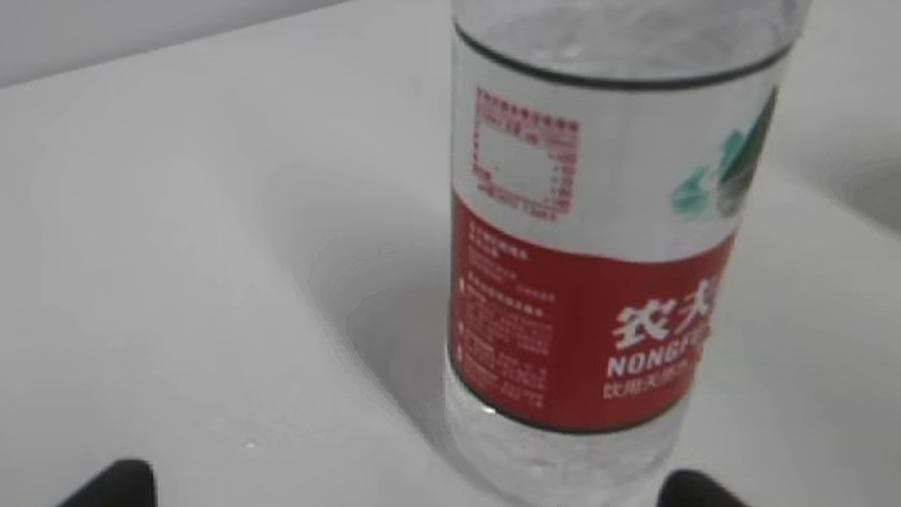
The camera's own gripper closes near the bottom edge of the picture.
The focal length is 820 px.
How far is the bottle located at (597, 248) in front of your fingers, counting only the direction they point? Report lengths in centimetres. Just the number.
4.1
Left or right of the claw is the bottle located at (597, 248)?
right
